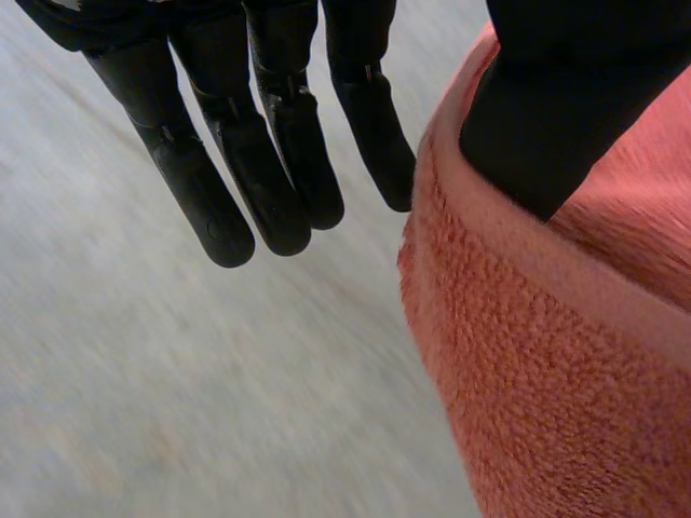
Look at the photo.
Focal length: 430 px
Could you tell me how far apart the spot at pixel column 408, row 76 and the spot at pixel column 378, row 430 really are? Measure in millimetres. Leave out the unit.
Answer:
534
Could you tell me how far apart the spot at pixel column 104, row 213 and the spot at pixel column 415, row 29 really are? Measure in millimetres. Leave out the unit.
Answer:
565
Could you tell me how far apart the spot at pixel column 207, row 421 and the spot at pixel column 127, row 490 really are? Measure in millimetres. Leave out the unit.
Answer:
103
